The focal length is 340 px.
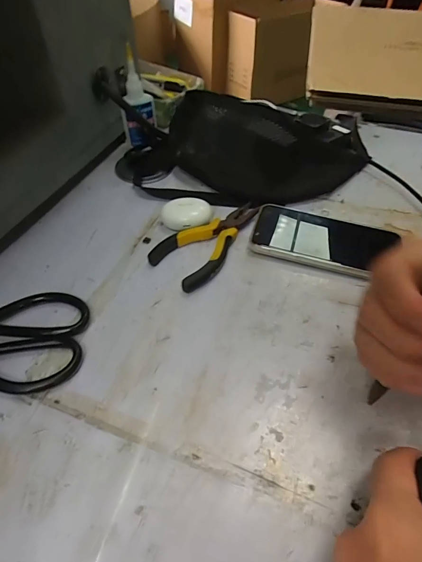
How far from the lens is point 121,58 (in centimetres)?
48.0

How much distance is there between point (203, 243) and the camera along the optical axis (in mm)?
395

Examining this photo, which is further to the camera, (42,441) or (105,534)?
(42,441)

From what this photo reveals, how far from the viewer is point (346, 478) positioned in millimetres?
240

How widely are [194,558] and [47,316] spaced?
23.4 centimetres

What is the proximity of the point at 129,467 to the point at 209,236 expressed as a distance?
0.806 feet

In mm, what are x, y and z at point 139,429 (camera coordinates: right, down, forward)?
(-55, 114, 261)

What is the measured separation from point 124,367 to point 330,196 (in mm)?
335

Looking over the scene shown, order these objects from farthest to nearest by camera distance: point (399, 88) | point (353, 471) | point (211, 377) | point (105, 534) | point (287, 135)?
point (399, 88) → point (287, 135) → point (211, 377) → point (353, 471) → point (105, 534)

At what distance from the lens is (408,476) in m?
0.193

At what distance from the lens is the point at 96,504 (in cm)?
22.8

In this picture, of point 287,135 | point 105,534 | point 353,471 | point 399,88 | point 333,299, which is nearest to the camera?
point 105,534

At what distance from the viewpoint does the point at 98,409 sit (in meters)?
0.272

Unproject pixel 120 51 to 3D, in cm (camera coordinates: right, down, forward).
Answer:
(-12.7, -32.0, 47.4)

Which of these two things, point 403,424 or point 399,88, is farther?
point 399,88

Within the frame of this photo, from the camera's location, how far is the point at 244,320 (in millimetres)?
326

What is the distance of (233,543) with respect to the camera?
0.712ft

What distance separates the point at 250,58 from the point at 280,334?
2355 mm

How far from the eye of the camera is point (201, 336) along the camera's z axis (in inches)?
12.28

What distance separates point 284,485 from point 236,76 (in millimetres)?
2572

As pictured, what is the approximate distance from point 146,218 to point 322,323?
0.240 metres

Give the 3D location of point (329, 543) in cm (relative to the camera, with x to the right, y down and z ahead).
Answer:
(7.5, 16.7, 21.6)

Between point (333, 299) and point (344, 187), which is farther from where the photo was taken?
point (344, 187)
